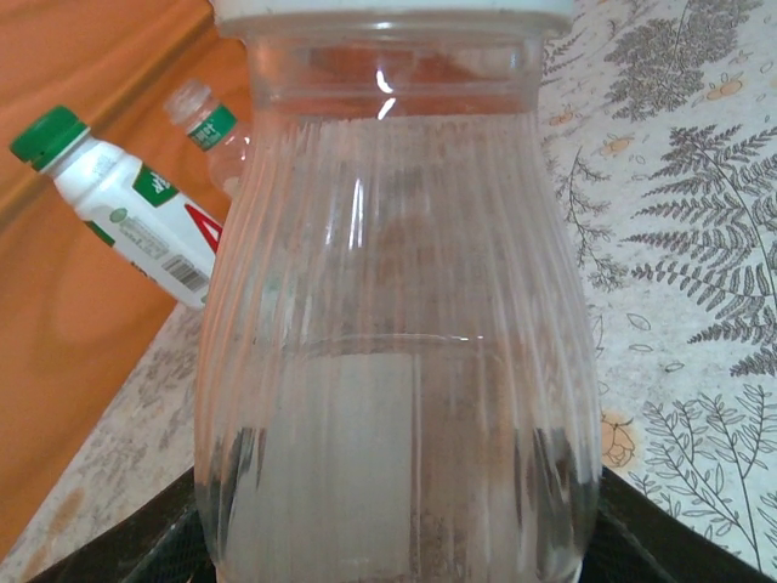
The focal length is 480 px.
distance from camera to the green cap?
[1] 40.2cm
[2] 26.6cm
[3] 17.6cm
2

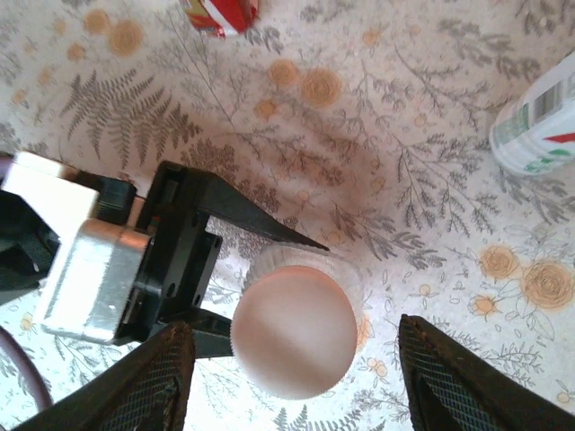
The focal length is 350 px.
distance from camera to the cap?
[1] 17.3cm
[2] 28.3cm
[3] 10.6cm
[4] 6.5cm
3

